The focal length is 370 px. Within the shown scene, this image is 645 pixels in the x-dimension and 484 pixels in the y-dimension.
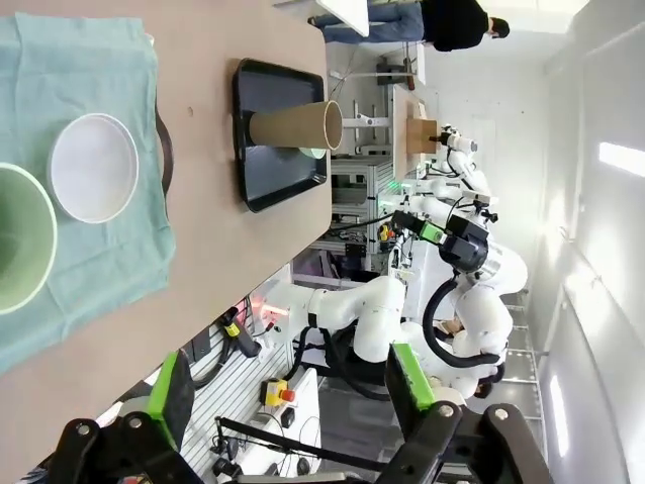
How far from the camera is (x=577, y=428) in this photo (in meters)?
2.524

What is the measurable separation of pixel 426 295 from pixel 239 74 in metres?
2.299

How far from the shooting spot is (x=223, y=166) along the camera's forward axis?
0.611m

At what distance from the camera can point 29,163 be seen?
0.284 metres

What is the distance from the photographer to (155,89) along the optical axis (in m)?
0.411

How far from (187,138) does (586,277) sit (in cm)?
398.7

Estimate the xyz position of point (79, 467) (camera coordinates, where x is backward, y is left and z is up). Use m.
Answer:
(-0.067, 0.063, -0.058)

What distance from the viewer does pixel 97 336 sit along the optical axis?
1.281 feet

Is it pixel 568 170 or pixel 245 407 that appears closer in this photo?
pixel 245 407

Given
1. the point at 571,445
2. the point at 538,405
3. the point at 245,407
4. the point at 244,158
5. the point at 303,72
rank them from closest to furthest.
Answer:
the point at 244,158 < the point at 303,72 < the point at 245,407 < the point at 571,445 < the point at 538,405

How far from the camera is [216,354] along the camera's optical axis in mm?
860

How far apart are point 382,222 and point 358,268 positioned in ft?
2.189

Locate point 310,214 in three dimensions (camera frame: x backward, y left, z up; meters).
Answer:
(-0.974, 0.031, 0.073)

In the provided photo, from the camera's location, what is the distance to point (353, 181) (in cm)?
288.9

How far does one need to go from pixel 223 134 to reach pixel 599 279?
3.643 m

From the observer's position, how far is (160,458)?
0.076 m

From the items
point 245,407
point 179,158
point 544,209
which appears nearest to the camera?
point 179,158

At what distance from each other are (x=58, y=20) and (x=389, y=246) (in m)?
2.573

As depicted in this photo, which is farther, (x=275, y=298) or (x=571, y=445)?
(x=571, y=445)

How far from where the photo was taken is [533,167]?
4873 mm

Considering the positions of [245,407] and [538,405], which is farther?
[538,405]

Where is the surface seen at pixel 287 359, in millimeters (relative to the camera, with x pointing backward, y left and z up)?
(-1266, 124, -420)

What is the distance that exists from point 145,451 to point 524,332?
591.6cm
